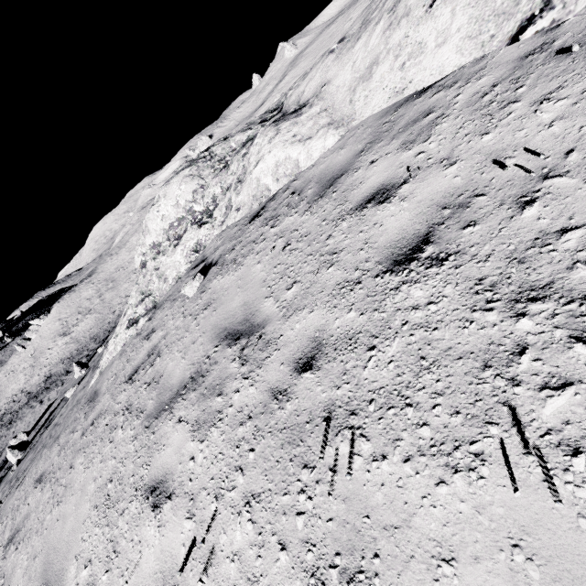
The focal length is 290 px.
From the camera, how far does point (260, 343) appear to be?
11.2 ft

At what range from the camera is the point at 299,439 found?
2.37 m

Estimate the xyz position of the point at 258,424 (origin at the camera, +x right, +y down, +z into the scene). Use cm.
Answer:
(-32, 124, 277)

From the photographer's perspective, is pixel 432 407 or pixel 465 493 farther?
pixel 432 407

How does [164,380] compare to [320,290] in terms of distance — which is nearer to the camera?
[320,290]

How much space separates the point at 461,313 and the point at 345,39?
757 cm

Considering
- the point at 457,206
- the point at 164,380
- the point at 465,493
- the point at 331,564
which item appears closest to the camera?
the point at 465,493

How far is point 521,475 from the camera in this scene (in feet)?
4.66

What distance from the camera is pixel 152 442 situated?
391cm

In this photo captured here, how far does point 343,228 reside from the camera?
3496 mm

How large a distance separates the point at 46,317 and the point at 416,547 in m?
89.0

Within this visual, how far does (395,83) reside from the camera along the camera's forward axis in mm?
4441

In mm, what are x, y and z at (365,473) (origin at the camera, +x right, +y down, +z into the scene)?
(472, 1174, 1901)

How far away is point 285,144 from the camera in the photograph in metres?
6.06

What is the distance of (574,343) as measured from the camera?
1.54 m

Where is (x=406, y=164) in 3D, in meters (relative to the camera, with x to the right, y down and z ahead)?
(1.28, -1.46, 3.32)

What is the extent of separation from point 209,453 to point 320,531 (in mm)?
1542

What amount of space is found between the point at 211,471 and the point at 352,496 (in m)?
1.60

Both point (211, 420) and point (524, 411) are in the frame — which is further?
point (211, 420)

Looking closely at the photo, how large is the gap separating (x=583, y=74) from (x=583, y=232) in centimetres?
159

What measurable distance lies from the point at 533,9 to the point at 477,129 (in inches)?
61.6

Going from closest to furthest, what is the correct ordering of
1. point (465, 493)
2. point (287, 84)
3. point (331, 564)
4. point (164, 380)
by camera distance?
point (465, 493)
point (331, 564)
point (164, 380)
point (287, 84)

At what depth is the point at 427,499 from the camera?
162cm
